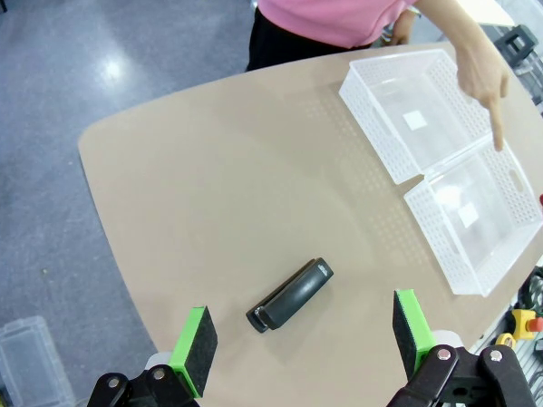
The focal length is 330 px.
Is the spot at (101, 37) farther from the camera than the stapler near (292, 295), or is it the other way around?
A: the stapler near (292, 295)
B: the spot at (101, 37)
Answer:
B
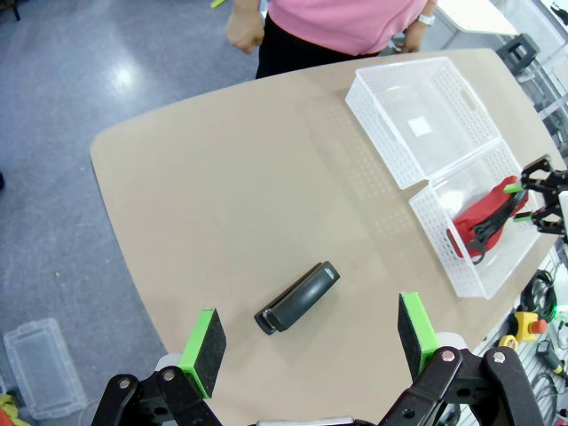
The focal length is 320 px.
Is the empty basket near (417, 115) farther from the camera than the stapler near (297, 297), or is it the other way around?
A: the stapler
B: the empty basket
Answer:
B
